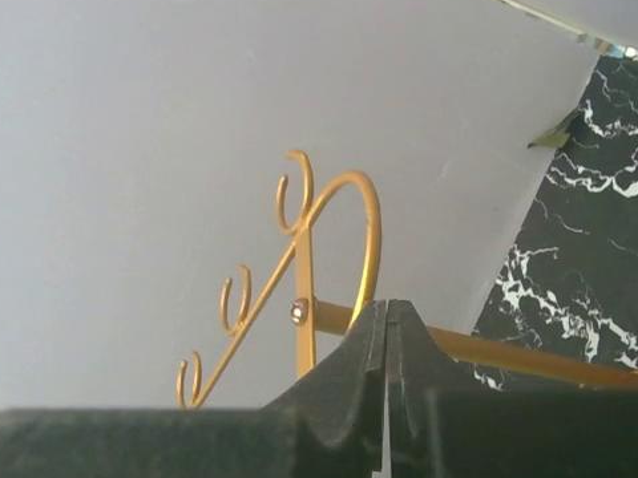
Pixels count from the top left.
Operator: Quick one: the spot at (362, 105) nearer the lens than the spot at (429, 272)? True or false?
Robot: True
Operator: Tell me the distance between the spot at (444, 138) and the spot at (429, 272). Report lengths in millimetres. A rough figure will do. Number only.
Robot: 144
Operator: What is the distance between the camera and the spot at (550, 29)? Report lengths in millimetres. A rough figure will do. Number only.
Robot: 515
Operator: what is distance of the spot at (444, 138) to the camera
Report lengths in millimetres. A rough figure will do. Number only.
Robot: 540
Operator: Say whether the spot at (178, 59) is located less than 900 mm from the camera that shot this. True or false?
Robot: True
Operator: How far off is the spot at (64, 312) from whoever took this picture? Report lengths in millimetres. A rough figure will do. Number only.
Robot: 518
